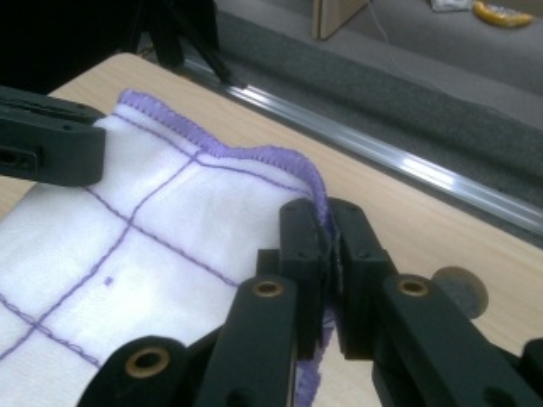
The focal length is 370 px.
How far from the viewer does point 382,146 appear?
1216 mm

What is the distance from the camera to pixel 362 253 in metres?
0.076

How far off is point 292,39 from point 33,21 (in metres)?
0.961

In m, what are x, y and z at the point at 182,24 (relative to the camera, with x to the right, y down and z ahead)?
(-0.328, -0.662, 1.367)

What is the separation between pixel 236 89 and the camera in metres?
1.432

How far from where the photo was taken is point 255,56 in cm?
155.9

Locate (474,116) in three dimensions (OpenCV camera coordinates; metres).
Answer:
(0.729, -0.314, 1.296)

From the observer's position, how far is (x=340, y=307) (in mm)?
80

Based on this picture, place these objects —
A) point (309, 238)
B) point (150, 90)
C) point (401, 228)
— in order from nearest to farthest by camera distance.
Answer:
1. point (309, 238)
2. point (401, 228)
3. point (150, 90)

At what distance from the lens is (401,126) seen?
129.0 centimetres

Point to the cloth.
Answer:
[134, 246]

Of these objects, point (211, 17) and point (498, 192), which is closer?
point (498, 192)

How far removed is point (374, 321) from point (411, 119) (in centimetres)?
136.0

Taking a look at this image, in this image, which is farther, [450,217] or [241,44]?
[241,44]

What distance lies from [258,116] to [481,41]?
1538 mm

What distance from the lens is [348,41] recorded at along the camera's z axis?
1.578m

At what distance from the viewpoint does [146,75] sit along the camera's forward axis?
1.706ft

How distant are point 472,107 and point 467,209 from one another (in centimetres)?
47.2
